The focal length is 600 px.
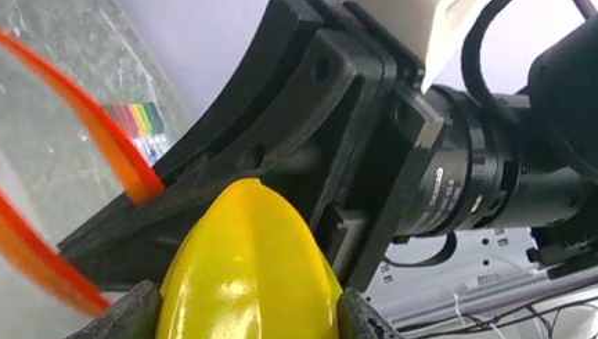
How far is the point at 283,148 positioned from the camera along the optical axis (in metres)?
0.175

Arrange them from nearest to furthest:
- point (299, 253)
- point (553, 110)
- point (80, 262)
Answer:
point (299, 253) < point (80, 262) < point (553, 110)

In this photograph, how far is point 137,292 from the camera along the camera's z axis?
0.127 metres

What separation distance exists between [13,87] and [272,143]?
438mm

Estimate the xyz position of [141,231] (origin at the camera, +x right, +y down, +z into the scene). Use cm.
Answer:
(-5.0, 2.0, 18.8)

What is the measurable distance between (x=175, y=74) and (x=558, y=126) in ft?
2.263

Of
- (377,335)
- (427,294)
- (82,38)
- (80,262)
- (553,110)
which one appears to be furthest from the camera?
(427,294)

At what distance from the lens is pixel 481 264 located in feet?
2.771

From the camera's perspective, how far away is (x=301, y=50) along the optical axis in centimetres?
18.8

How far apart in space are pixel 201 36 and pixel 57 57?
0.240 metres

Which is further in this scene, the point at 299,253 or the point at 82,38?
the point at 82,38

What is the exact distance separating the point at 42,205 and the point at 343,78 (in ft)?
1.364

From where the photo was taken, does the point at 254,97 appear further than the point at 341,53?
Yes

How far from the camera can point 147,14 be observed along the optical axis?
0.808m

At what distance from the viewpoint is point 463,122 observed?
211mm

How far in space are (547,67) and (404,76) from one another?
0.068 m

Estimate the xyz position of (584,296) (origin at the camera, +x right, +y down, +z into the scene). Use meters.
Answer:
(0.411, 0.184, 0.860)

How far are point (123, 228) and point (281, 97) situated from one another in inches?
2.54

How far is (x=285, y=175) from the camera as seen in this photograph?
0.184m

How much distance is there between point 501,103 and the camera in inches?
8.88

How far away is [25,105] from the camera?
0.537 m

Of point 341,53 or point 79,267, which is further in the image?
point 79,267

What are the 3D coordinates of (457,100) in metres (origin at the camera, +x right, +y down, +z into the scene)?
(0.055, -0.024, 0.213)
